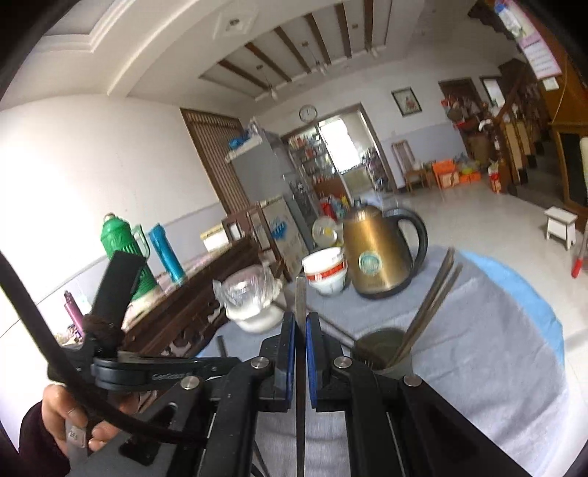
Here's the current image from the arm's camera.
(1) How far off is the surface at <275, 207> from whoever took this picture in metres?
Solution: 2.41m
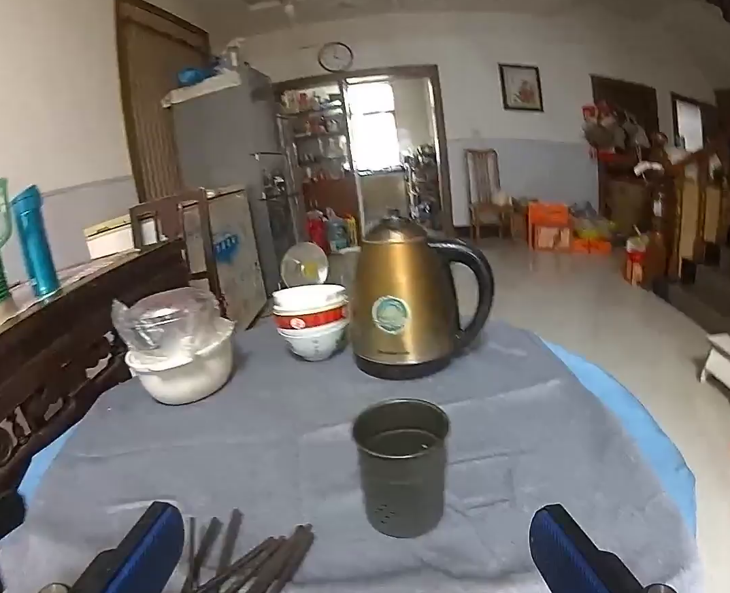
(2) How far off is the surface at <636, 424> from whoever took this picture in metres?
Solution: 0.41m
